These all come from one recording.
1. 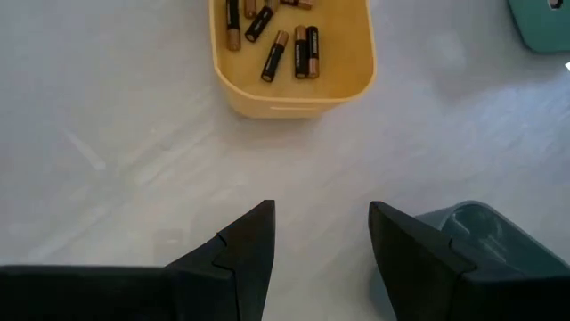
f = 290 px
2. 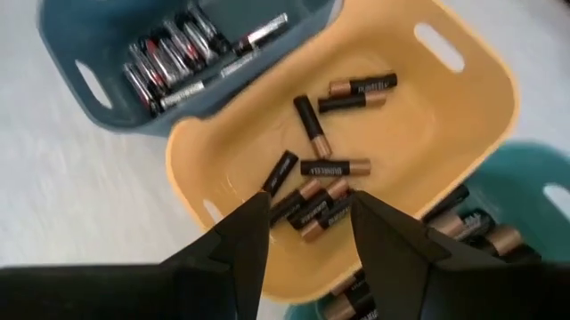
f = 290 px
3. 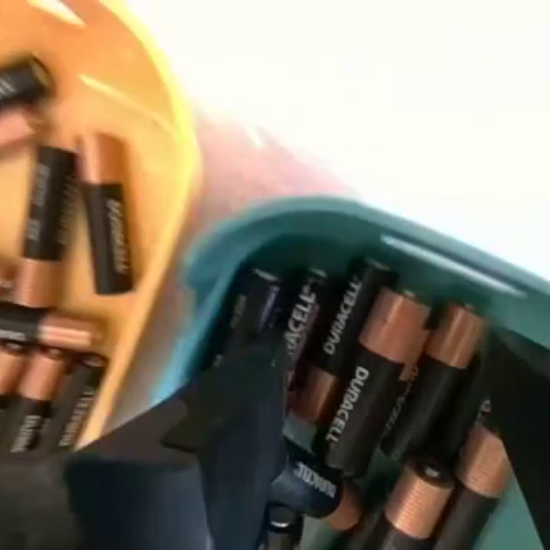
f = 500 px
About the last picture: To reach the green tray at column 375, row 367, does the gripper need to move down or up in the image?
down
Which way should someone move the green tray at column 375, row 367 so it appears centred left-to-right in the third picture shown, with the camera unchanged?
left
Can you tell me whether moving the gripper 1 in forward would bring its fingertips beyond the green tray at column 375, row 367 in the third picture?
yes
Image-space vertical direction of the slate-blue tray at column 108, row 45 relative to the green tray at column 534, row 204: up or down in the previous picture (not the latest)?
up
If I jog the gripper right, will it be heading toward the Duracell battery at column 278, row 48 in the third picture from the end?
no
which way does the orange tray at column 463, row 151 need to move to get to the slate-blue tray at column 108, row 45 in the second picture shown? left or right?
left
